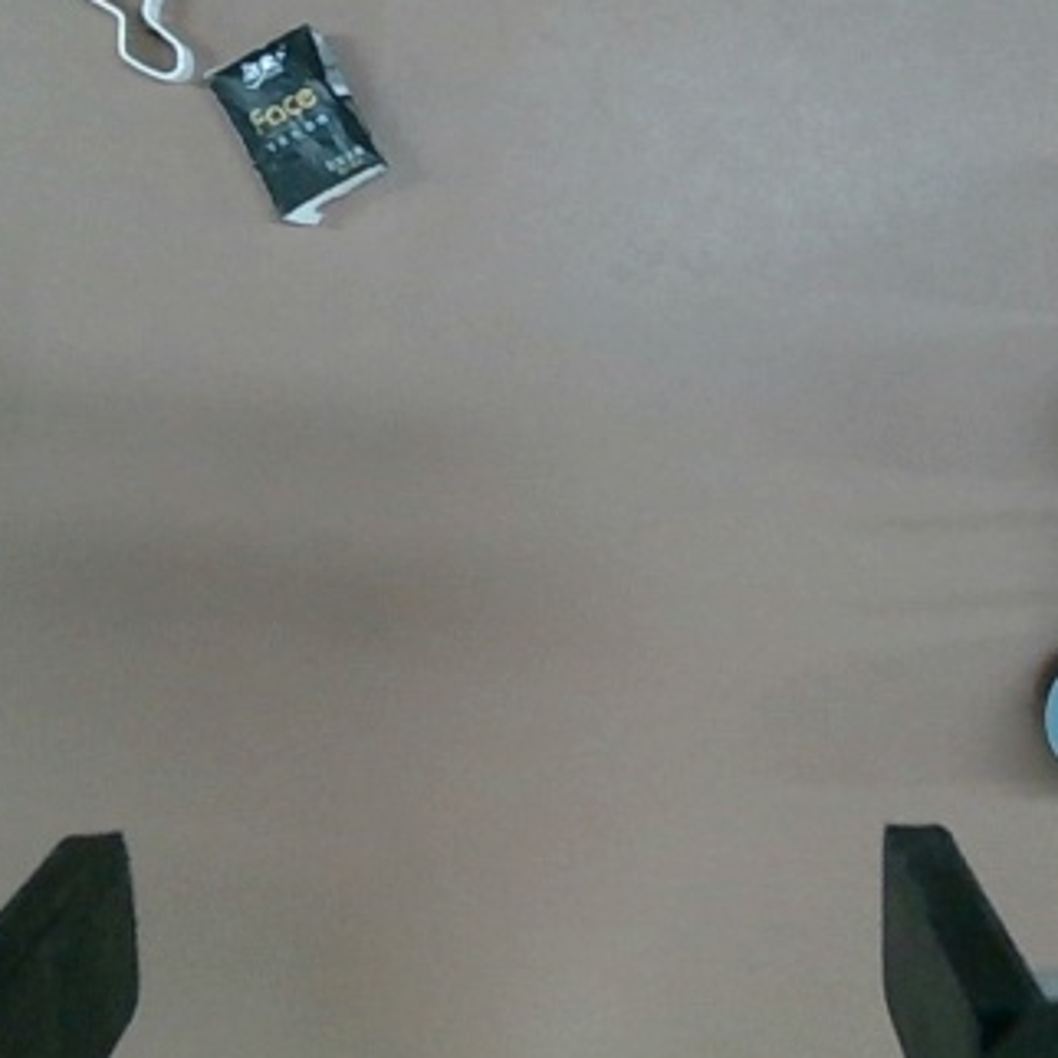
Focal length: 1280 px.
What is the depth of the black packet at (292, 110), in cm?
56.6
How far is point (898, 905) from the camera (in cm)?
14.2
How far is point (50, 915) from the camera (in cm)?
12.7
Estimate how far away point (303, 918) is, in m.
0.642
